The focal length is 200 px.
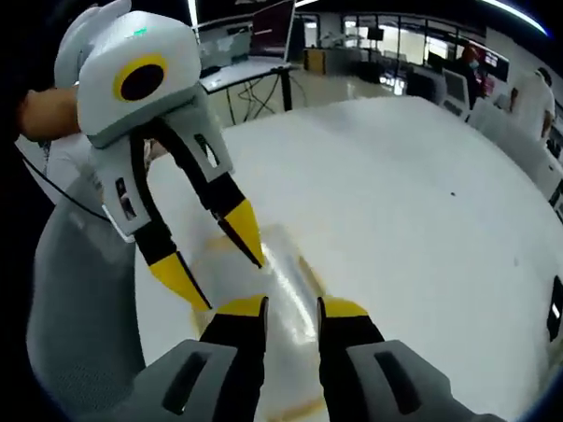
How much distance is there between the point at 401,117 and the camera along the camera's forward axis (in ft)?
1.651

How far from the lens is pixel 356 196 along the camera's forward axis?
30.1 cm

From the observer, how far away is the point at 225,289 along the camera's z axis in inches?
8.91

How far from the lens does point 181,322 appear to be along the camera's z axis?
200 mm

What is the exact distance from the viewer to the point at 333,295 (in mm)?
207

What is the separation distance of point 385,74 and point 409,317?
4.938 m

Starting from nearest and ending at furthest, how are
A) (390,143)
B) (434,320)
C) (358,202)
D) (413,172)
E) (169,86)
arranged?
(169,86)
(434,320)
(358,202)
(413,172)
(390,143)

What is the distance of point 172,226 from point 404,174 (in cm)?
43.9

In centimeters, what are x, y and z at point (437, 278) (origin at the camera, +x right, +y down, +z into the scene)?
(20.5, 9.1, 19.0)

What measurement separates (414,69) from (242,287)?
4.686m

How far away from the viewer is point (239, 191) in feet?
0.425

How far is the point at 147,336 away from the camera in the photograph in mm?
184

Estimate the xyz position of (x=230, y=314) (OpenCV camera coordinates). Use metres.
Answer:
(-0.026, 0.051, 0.086)

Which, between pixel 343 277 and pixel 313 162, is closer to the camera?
pixel 343 277

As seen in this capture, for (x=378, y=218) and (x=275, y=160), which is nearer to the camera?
(x=378, y=218)

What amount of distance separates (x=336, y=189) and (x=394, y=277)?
0.167 meters

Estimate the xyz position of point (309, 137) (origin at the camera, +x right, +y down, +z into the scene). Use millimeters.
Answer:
(64, -171, 435)

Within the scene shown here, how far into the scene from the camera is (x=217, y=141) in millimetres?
122

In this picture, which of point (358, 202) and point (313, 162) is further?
point (313, 162)

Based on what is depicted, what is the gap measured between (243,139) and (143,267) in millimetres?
367

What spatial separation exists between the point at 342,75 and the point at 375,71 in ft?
2.812

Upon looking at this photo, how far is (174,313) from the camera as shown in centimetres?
20.8

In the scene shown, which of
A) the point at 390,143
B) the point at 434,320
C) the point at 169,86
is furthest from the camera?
the point at 390,143
